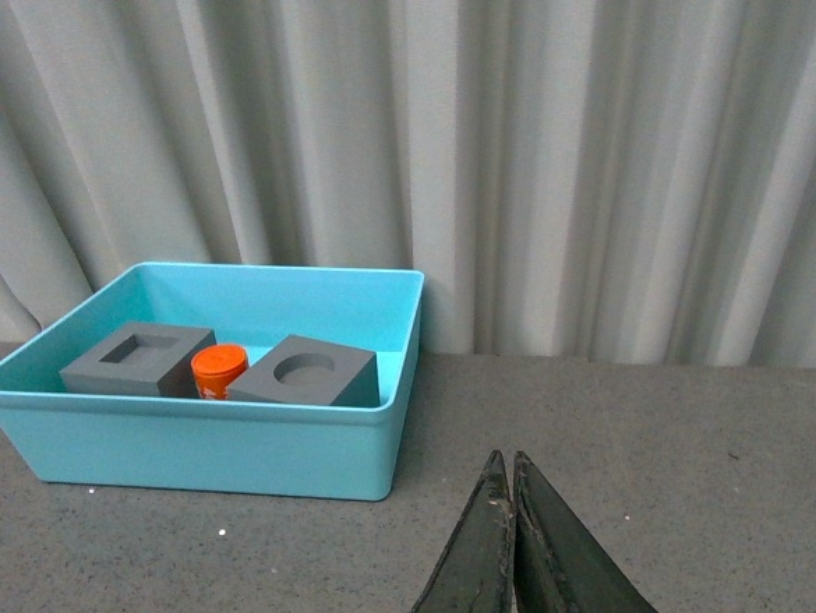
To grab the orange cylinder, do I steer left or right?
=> Should be left.
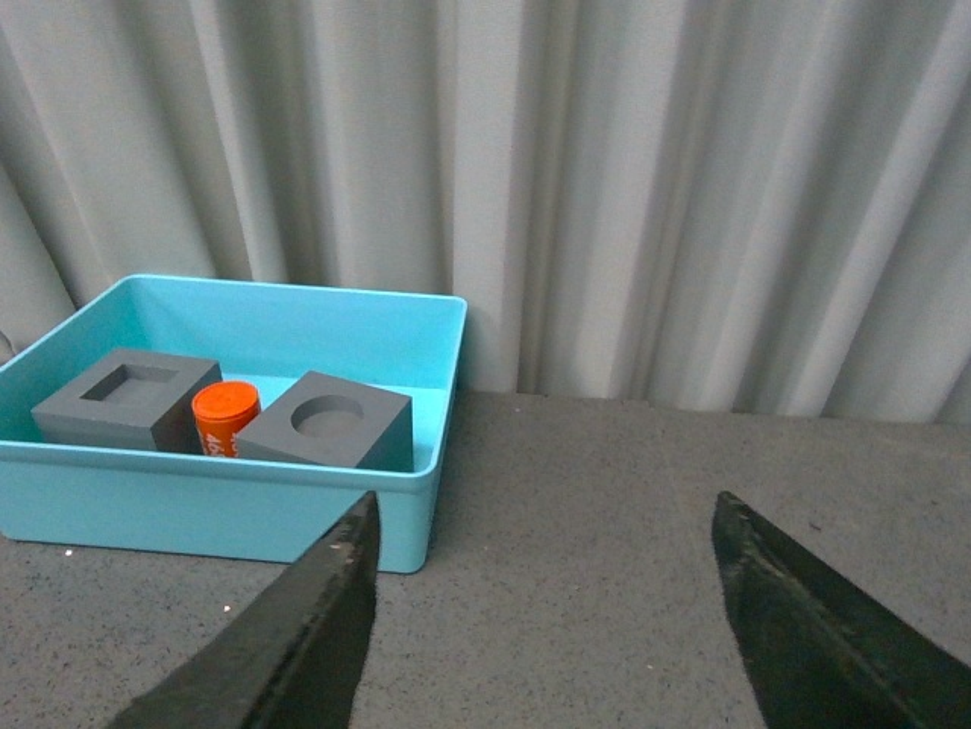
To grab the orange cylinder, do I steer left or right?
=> Should be left.
